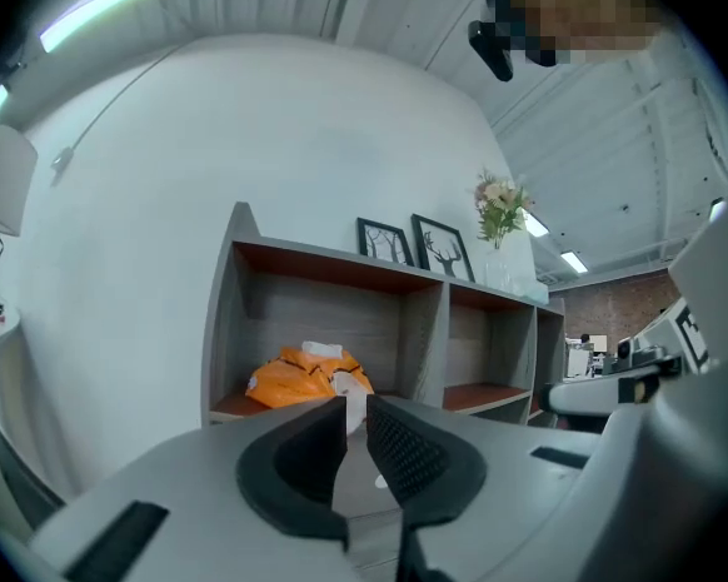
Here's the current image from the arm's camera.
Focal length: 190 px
Q: Which one is deeper in the image, the surface at (x=265, y=291) or the surface at (x=362, y=147)?
A: The surface at (x=362, y=147)
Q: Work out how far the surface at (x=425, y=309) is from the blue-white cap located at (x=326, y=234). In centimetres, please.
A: Not in view
Q: Point to the shelf, then give the depth in centimetres.
A: (x=228, y=317), 21.3 cm
